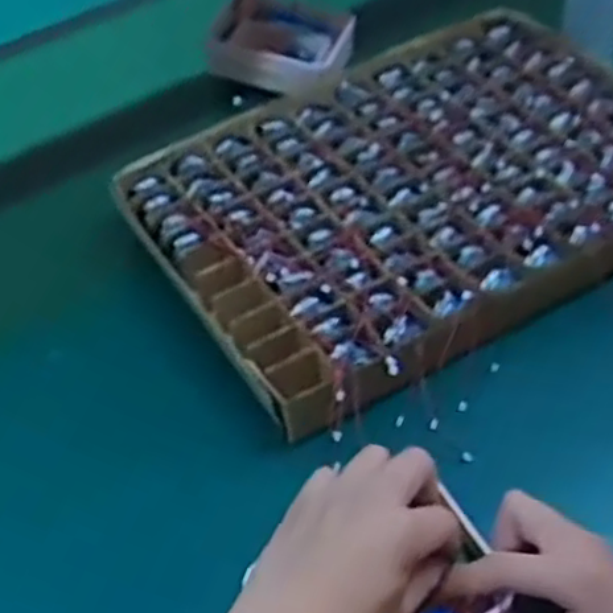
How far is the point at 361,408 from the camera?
2.103 feet

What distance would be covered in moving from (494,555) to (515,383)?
0.20m

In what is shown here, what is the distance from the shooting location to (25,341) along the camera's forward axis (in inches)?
27.11

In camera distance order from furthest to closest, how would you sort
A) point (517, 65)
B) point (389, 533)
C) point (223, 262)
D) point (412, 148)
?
1. point (517, 65)
2. point (412, 148)
3. point (223, 262)
4. point (389, 533)

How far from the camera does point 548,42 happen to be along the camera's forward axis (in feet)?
2.98

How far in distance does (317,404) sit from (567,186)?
289mm

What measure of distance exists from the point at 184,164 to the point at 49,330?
195 millimetres

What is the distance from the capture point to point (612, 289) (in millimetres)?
693

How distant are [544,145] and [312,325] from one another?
281 millimetres

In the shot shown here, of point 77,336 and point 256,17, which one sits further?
point 256,17

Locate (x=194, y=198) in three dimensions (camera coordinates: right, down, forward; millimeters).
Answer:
(-89, -85, 754)

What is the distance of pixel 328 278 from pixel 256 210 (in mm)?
90

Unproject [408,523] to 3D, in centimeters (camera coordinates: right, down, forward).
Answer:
(5.0, 10.7, 45.6)

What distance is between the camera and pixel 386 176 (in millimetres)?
765

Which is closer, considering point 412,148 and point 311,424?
point 311,424

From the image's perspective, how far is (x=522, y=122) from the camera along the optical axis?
2.655ft

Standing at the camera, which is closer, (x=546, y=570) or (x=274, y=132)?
(x=546, y=570)

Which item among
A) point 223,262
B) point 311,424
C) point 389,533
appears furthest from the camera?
point 223,262

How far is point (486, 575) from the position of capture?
0.49 metres

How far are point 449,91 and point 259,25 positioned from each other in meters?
0.24

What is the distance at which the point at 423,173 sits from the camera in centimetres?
77.1

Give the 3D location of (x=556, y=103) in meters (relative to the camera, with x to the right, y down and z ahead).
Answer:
(0.220, -0.178, 0.833)

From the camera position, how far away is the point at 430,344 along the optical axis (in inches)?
25.85
